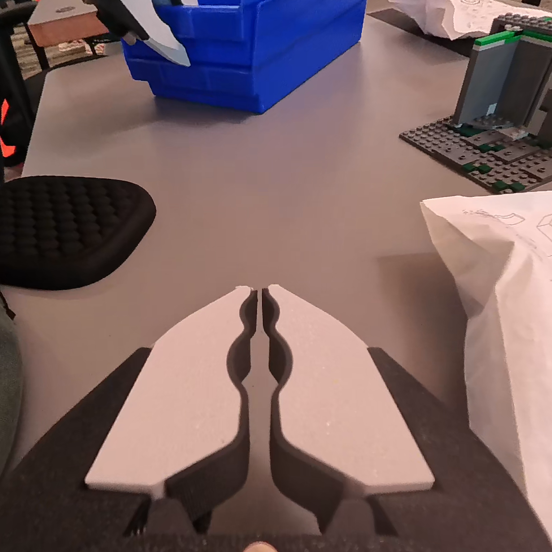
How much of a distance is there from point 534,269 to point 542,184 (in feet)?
0.61

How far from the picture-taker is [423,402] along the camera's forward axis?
0.259 feet

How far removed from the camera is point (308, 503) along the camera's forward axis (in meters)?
0.07

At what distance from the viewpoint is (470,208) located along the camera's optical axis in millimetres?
225

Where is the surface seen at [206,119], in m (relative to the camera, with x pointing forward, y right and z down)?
(0.455, -0.085, -0.184)

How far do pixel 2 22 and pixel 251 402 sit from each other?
1210 millimetres

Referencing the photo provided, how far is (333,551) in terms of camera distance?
4.7cm

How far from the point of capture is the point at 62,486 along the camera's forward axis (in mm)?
58

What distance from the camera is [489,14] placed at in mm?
529

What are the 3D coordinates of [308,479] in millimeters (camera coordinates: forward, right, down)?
(65, 6, 39)

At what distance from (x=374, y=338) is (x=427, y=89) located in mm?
359

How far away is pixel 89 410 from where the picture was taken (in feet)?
0.24

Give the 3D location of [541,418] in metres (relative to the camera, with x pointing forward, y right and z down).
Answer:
(0.124, 0.091, 0.050)

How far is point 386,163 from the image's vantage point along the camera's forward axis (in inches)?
13.60

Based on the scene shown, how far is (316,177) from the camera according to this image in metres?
0.34
